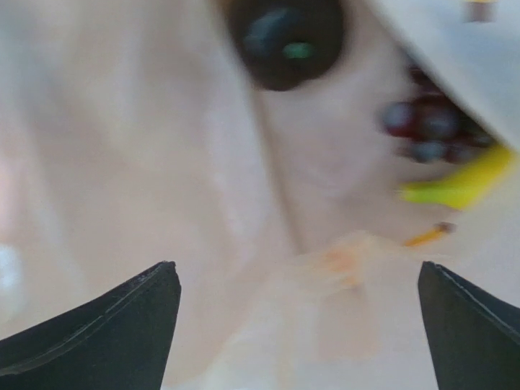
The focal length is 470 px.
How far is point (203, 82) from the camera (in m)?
0.268
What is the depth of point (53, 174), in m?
0.270
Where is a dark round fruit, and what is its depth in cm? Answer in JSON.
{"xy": [287, 20], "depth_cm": 22.1}
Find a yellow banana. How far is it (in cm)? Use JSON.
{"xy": [457, 192], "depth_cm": 28.7}
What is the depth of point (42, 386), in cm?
7.2
